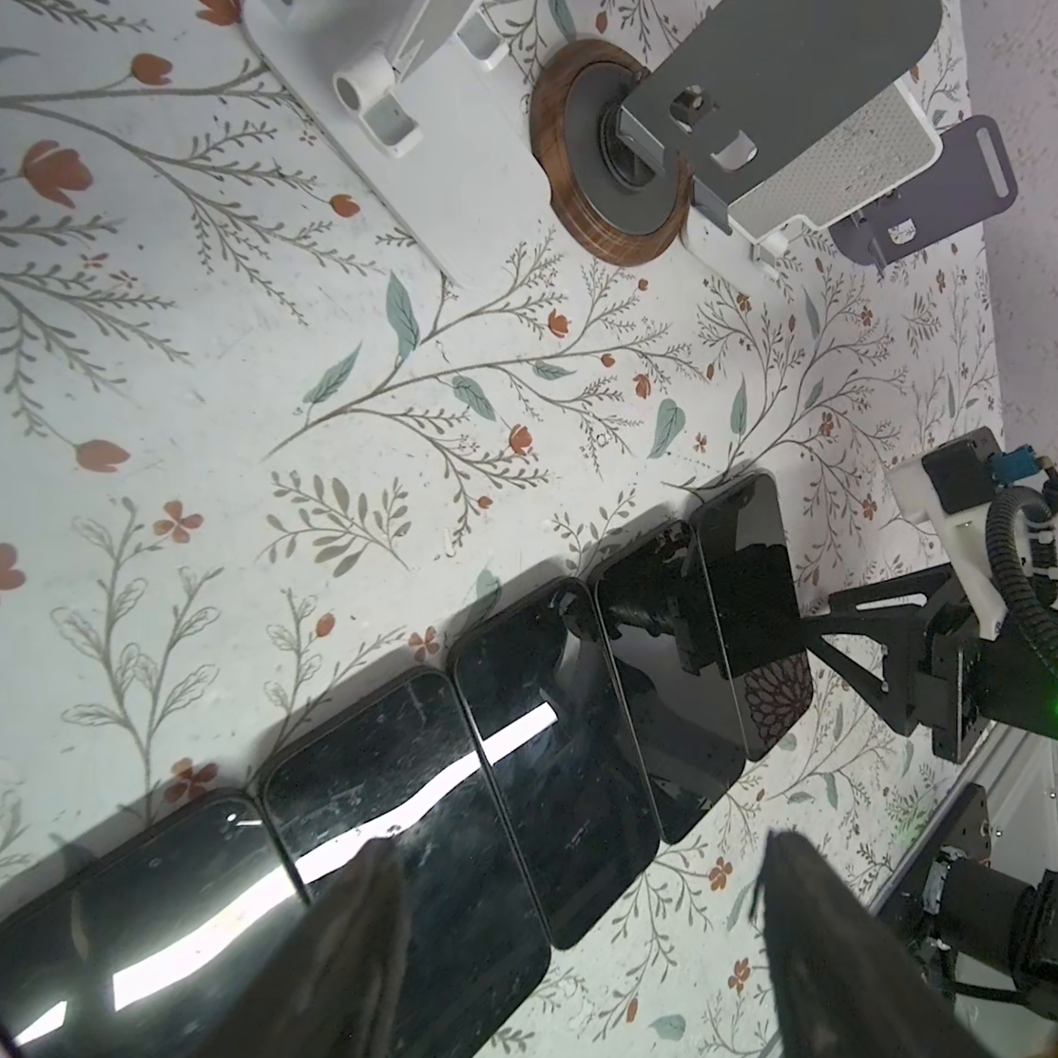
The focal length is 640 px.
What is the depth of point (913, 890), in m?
0.49
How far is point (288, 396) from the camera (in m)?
0.22
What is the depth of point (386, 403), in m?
0.24
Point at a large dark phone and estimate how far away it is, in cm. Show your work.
Location: (648, 585)
Opposite edges: (637, 542), (710, 809)
Size in the image = √((710 − 637)² + (809 − 542)²) = 277 px
True size ≈ 14.8 cm
Depth = focal length × true size ÷ size in the image = 640 × 14.8 ÷ 277 = 34.2 cm
